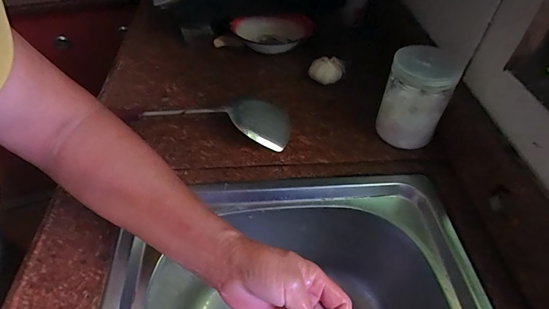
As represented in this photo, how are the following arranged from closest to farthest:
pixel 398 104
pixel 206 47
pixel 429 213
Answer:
pixel 429 213 < pixel 398 104 < pixel 206 47

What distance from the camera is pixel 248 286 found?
0.944 feet

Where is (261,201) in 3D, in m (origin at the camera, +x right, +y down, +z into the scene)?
(-0.016, 0.060, 0.437)

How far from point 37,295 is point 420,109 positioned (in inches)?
19.49

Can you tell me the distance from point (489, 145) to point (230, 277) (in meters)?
0.334

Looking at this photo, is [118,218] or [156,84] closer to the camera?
[118,218]

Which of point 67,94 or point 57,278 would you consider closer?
point 67,94

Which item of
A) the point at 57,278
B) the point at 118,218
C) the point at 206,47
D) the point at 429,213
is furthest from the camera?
the point at 206,47

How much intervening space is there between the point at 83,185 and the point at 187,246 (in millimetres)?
109

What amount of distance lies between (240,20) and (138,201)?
0.476 metres

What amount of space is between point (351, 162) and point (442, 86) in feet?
0.475

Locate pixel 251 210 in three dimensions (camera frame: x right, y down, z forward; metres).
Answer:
(-0.030, 0.071, 0.435)

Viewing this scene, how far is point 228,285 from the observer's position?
0.974ft

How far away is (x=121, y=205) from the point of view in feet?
1.015

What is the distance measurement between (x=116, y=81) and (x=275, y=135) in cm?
32.6

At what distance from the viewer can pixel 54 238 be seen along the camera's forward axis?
0.381m

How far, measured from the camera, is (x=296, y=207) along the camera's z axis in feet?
1.448

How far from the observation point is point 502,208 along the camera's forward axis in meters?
0.378

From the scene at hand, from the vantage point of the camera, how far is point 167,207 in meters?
0.306

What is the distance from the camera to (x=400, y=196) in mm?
450

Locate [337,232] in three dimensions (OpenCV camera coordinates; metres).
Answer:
(0.087, 0.107, 0.468)

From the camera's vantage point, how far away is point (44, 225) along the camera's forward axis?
0.392m

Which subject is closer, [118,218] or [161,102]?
[118,218]
